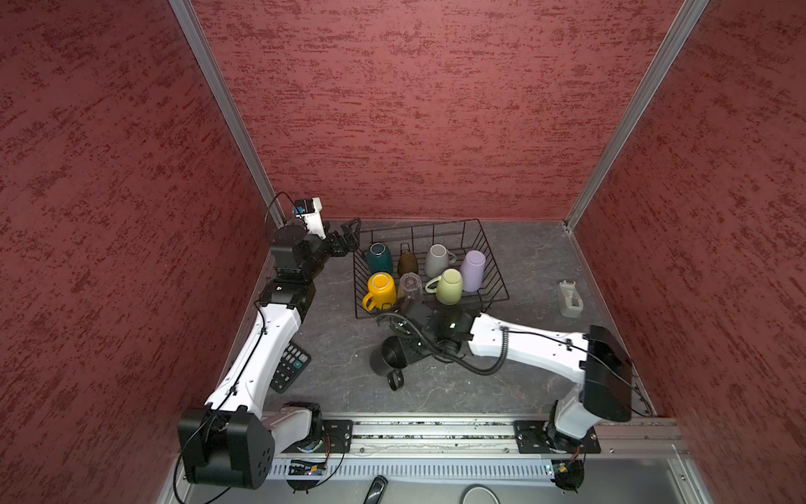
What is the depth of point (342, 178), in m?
1.11
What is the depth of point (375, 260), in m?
0.96
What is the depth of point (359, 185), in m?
1.14
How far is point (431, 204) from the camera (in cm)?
121.2
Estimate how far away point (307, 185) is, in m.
1.14
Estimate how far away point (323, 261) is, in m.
0.65
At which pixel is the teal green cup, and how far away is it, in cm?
(379, 257), 95.1 cm
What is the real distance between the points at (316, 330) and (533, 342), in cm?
67.3
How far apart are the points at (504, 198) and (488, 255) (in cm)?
30.9
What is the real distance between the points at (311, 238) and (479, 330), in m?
0.35
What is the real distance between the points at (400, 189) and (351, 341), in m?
0.58
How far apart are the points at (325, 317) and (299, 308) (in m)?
0.44
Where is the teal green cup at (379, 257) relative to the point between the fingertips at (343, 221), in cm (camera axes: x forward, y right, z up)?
19.2, 6.8, -9.5
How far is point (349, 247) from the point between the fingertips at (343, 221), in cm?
9.6
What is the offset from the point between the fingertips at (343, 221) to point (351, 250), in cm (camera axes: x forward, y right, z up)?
-6.2, 3.3, -7.1
